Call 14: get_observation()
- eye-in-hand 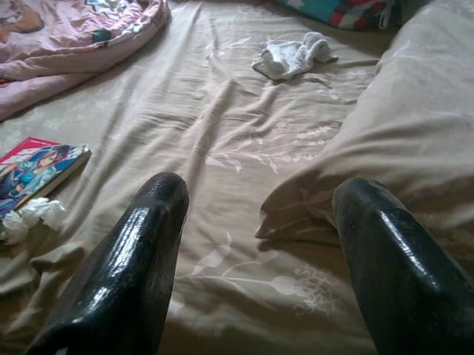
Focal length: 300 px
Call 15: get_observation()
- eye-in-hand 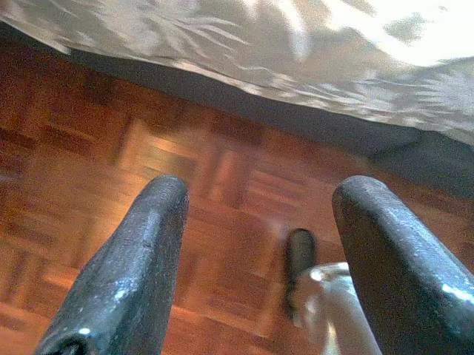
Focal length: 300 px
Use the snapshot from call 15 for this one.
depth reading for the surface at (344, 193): 98 mm
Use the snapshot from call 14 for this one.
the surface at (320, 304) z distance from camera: 325 mm
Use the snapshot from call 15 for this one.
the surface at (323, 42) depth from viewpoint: 315 mm
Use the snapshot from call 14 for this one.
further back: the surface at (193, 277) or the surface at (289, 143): the surface at (289, 143)
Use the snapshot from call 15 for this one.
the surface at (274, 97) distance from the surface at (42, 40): 344 mm
